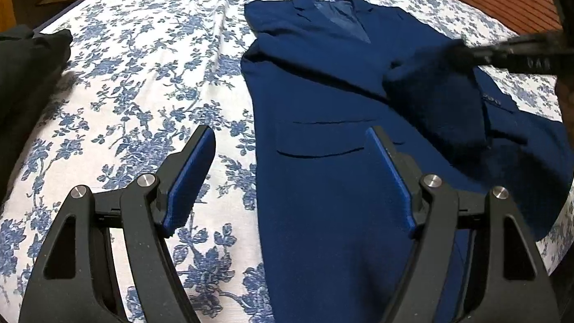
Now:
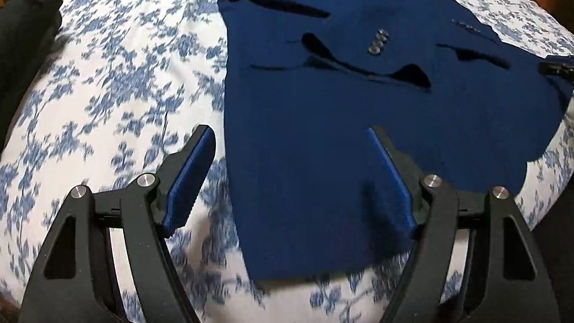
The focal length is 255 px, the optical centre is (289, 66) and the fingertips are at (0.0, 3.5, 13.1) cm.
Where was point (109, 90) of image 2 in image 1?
[125, 162]
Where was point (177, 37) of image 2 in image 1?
[198, 103]
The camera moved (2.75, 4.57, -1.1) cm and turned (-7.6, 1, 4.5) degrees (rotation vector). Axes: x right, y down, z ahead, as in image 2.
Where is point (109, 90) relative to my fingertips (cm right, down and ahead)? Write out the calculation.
Same point in image 1: (125, 162)
Lens distortion: too large to triangulate
Depth ~ 19.4 cm
Right of the camera ~ -16.7 cm
Down from the camera ~ 2.3 cm
Offset = (right, down, depth) - fingertips = (-16.7, 2.3, 19.4) - (0.0, 3.5, 13.1) = (-16.7, -1.2, 6.3) cm
Between the fingers? no
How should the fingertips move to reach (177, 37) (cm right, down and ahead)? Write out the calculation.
Same point in image 1: (198, 103)
Lens distortion: too large to triangulate
Depth ~ 26.9 cm
Right of the camera ~ -12.7 cm
Down from the camera ~ -3.2 cm
Offset = (right, down, depth) - fingertips = (-12.7, -3.2, 26.9) - (0.0, 3.5, 13.1) = (-12.7, -6.7, 13.8) cm
Between the fingers? no
